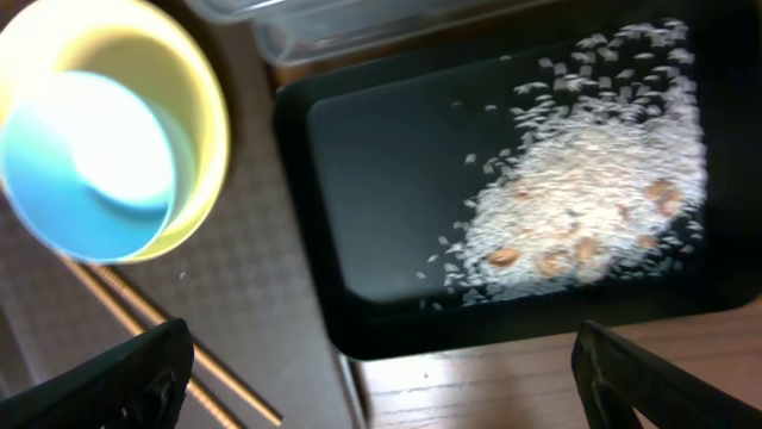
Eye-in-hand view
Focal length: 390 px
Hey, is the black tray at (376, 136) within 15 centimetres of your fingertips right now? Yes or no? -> No.
